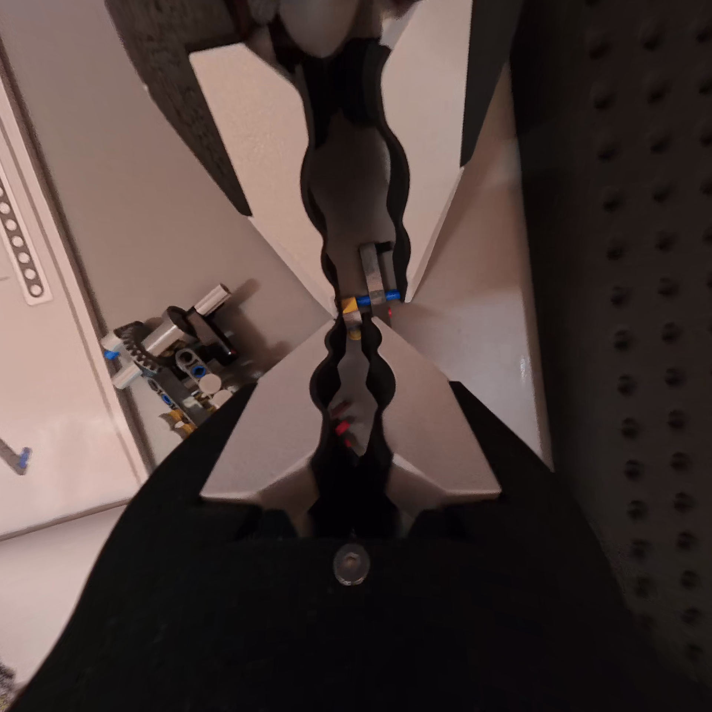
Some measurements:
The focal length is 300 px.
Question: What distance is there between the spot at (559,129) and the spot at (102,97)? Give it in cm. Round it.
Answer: around 21 centimeters

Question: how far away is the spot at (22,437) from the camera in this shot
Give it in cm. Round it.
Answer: around 15 centimeters

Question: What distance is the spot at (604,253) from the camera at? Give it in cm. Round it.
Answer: around 14 centimeters

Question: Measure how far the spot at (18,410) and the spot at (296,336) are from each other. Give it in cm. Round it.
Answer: around 15 centimeters

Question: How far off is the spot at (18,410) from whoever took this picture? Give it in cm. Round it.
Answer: around 15 centimeters

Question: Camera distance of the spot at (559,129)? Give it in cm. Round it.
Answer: around 13 centimeters

